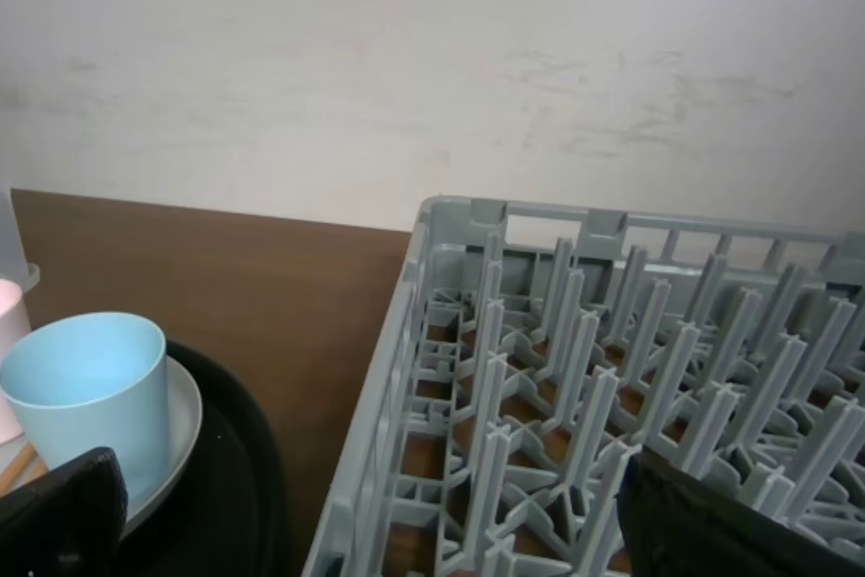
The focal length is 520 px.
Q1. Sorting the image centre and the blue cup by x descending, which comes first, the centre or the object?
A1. the centre

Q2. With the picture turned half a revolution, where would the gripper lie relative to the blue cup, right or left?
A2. left

